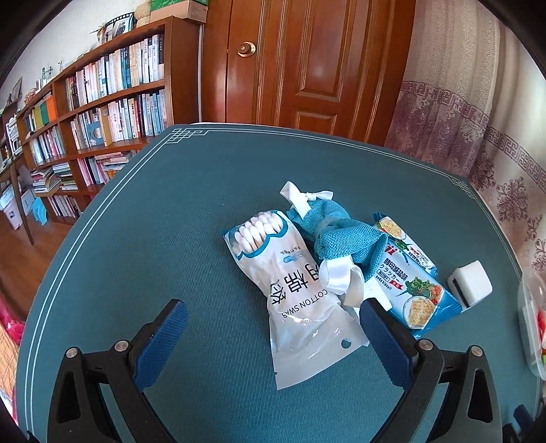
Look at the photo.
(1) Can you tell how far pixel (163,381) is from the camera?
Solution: 10.7 centimeters
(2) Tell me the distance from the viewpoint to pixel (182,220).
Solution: 20.3 centimeters
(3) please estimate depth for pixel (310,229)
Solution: 16.6 centimeters
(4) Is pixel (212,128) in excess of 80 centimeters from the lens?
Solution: no
